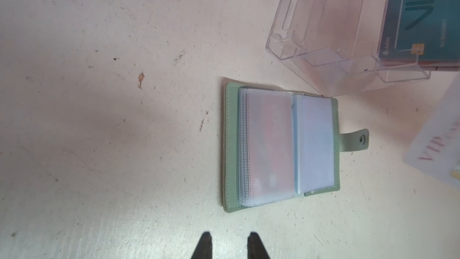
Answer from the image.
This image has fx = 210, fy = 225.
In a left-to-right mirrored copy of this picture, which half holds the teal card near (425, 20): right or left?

left

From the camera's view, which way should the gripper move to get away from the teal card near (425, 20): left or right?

left

